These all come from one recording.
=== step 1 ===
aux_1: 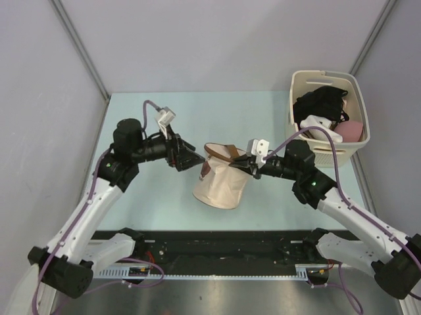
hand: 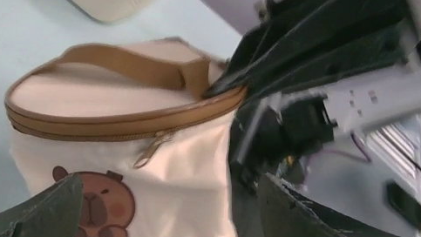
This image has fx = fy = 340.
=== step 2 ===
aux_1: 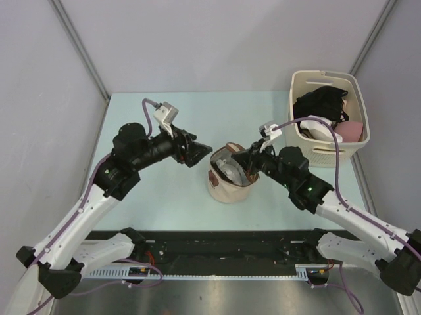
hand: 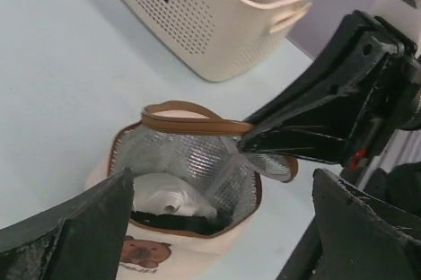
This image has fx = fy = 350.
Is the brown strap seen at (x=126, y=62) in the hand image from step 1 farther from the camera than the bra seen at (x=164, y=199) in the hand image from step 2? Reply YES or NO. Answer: NO
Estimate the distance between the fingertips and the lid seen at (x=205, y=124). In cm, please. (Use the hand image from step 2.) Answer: 11.2 centimetres
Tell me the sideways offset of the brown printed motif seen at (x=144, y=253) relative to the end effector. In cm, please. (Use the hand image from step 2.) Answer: 8.1 centimetres left
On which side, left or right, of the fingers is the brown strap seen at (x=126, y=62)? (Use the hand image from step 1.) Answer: left
